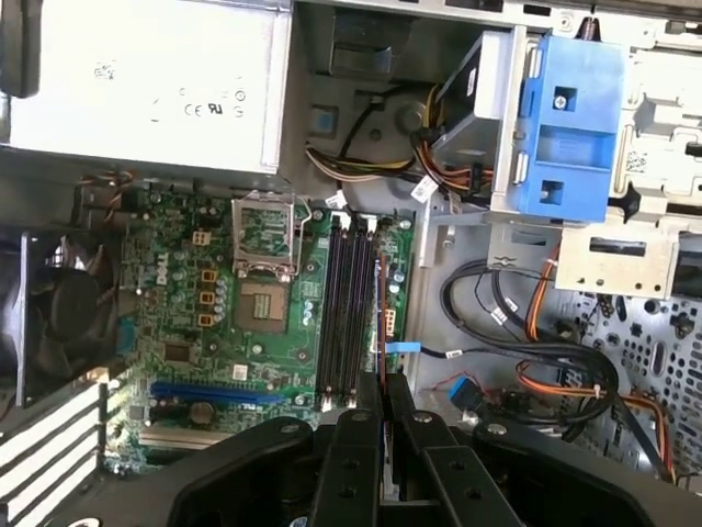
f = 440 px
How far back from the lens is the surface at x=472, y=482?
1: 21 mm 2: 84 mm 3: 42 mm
2
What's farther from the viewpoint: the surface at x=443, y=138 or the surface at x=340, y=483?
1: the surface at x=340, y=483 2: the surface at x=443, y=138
2
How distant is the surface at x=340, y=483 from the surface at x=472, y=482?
26 mm.
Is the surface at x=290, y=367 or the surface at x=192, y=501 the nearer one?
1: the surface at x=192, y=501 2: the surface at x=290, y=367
1
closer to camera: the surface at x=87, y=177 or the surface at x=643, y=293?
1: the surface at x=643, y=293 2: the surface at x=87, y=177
1
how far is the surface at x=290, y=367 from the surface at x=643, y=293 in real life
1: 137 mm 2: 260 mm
2
